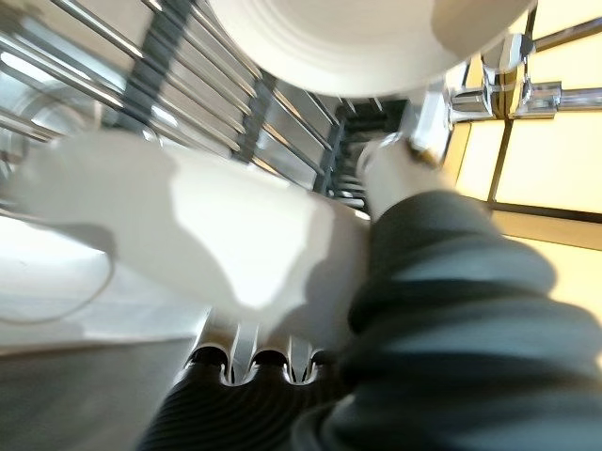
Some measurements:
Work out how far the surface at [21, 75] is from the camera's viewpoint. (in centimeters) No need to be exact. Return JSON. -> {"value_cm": 13}
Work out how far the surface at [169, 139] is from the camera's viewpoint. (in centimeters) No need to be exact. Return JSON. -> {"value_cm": 19}
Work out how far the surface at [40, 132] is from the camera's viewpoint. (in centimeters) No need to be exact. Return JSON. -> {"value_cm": 14}
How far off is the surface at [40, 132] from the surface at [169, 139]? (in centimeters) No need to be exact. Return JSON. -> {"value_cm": 7}
